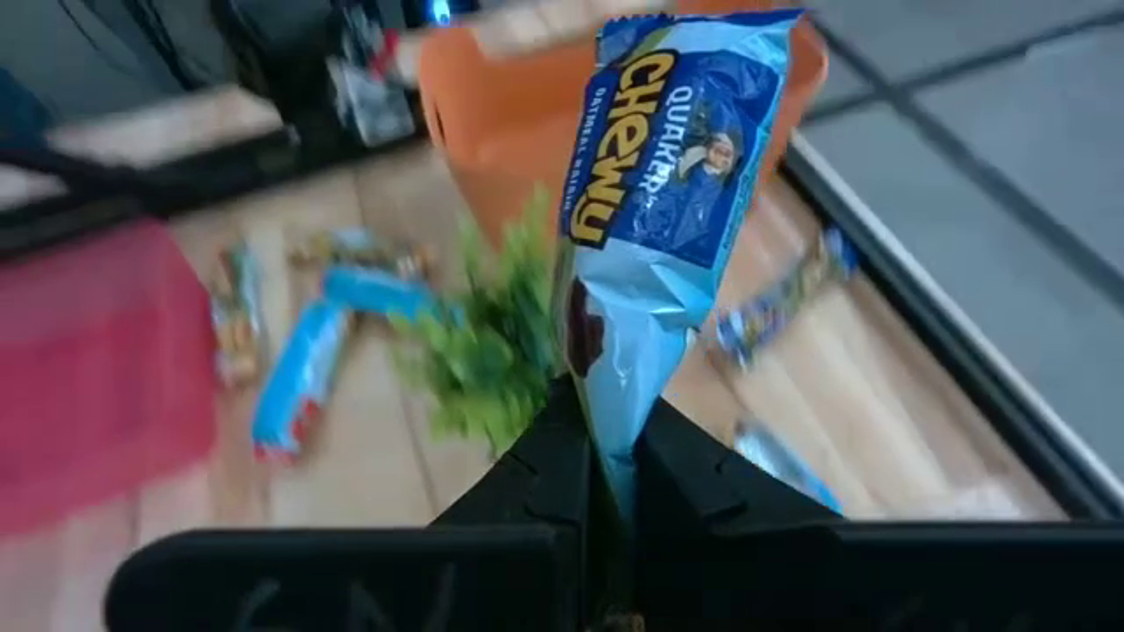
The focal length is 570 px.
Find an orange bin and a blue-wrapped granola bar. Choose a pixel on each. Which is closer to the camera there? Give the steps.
Orange bin: at (501, 104), depth ≈ 50.8 cm
Blue-wrapped granola bar: at (685, 86), depth ≈ 9.1 cm
Depths: 9.1 < 50.8
Answer: blue-wrapped granola bar
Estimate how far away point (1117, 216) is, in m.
1.434
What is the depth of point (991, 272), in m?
1.377
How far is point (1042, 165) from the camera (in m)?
1.544
